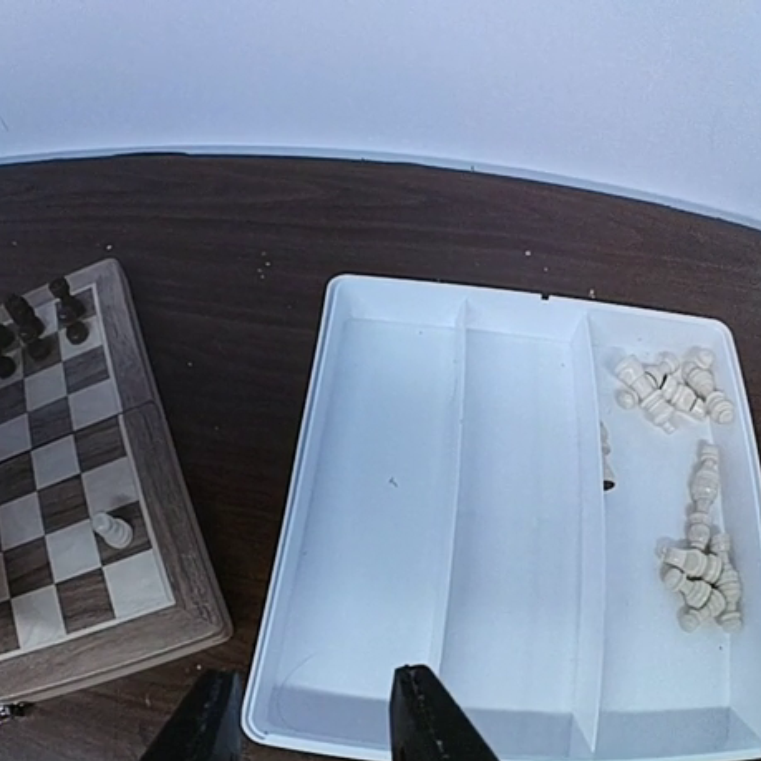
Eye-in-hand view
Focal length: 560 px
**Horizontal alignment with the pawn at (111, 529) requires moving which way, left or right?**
left

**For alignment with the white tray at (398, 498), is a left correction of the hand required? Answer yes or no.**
no

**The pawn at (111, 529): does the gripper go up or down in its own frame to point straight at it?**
down

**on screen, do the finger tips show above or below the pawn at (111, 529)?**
below

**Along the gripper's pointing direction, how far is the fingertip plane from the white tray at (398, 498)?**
19.7cm

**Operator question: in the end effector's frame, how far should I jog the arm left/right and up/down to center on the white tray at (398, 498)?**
right 4.9cm and down 9.1cm

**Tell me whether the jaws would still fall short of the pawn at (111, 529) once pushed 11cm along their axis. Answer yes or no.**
yes

